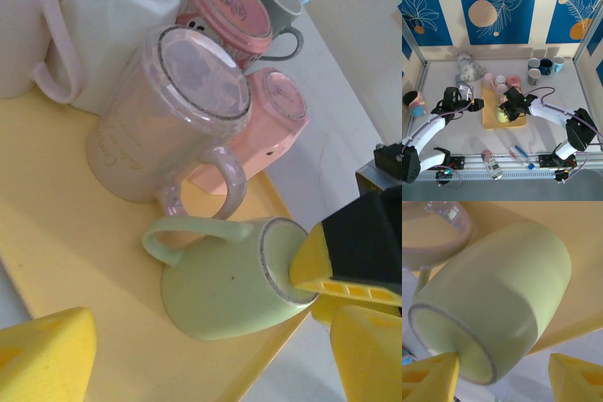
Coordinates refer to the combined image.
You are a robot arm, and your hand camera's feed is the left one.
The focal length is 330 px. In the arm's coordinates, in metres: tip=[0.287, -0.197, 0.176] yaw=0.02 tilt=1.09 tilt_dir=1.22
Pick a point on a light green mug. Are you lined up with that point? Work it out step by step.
Light green mug: pixel (224, 285)
Spot straight below the gripper: (70, 358)
Gap right in the image ~ 0.075 m
Gap up in the image ~ 0.044 m
Image right, in the arm's axes = (cos(yaw), sin(yaw)) = (cos(0.02), sin(0.02)) = (1.000, 0.020)
Image up, in the arm's axes = (-sin(yaw), cos(yaw)) = (-0.020, 1.000)
Move = gap right * image right + gap up * image up = 0.075 * (1.000, 0.020) + 0.044 * (-0.020, 1.000) = (0.074, 0.045) m
Goal = tip + move = (0.287, -0.197) + (0.074, 0.045) = (0.361, -0.152) m
Distance to move = sqrt(0.074**2 + 0.045**2) = 0.087 m
Lined up (within 0.02 m)? 0.087 >= 0.02, so no
